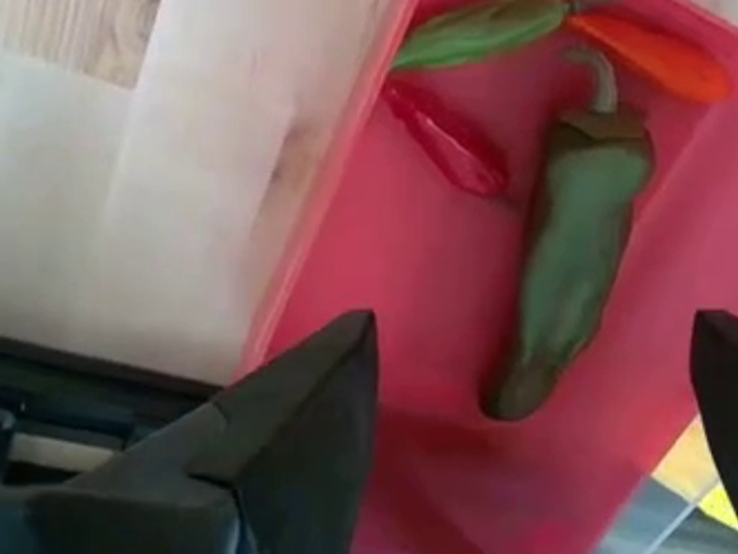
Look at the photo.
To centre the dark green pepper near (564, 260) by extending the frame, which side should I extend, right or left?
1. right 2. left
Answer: 1.
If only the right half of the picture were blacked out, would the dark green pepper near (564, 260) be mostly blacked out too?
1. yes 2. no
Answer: 1.
